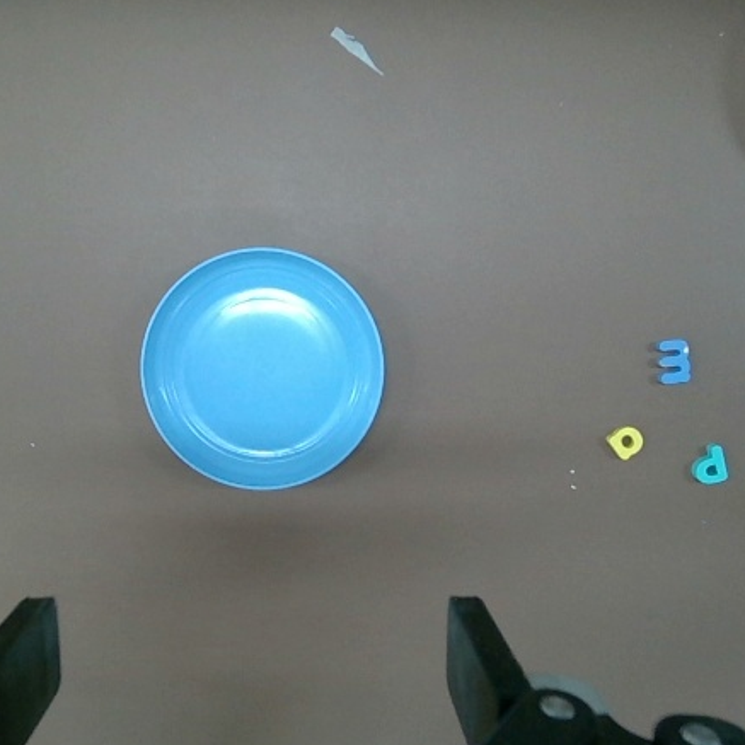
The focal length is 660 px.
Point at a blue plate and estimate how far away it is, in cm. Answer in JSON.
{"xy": [263, 370], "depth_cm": 55.4}
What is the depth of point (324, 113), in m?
0.54
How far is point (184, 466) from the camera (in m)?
0.57
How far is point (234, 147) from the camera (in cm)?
54.4
